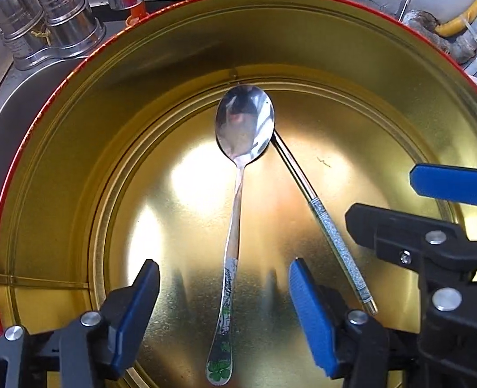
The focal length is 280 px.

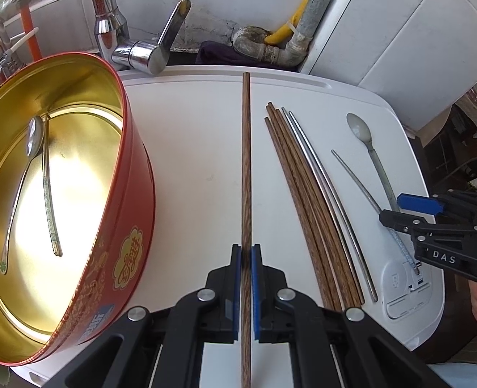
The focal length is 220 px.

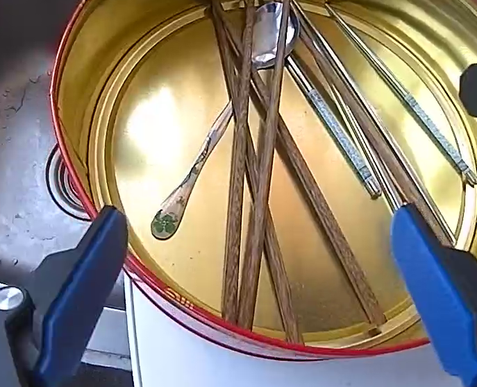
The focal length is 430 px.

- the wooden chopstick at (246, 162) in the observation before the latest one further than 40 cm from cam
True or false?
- False.
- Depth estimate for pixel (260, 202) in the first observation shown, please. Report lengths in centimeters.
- Approximately 16.6 cm.
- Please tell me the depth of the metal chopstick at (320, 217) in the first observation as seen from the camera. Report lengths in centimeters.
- The metal chopstick at (320, 217) in the first observation sits about 16.4 cm away.
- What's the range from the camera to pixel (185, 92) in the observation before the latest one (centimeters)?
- The depth is 23.1 cm.
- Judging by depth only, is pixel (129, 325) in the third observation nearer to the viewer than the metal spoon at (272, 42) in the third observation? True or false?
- True.
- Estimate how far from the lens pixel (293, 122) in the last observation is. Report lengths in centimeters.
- 27.2 cm.
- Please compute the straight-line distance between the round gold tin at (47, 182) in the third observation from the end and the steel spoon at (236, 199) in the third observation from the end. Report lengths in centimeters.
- ~10.7 cm
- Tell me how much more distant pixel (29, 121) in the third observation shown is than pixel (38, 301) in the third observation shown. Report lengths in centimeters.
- It's 37.4 cm deeper.
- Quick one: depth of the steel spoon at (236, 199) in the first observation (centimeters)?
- I'd estimate 16.6 cm.
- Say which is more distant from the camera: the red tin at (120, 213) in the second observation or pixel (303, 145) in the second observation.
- Pixel (303, 145) in the second observation, I'd say.
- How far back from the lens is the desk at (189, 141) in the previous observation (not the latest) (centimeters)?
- That's 20.8 cm.
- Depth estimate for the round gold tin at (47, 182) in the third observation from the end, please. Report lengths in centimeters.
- Roughly 10.3 cm.
